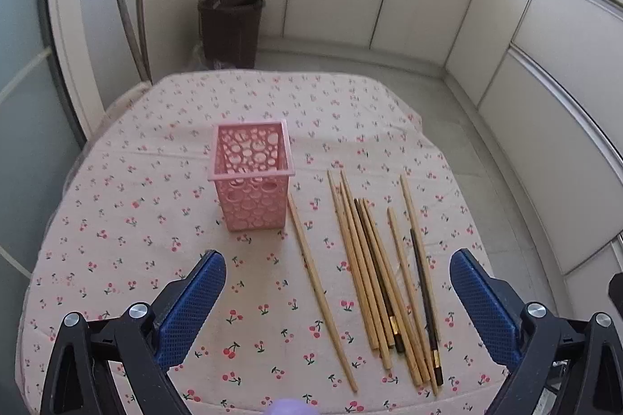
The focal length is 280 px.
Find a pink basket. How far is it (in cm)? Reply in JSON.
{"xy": [255, 194], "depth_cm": 24.8}
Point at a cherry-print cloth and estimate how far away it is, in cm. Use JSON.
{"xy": [138, 214], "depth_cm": 27.5}
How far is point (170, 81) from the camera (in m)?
0.473
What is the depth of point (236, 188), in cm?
23.6
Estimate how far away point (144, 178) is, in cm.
31.1
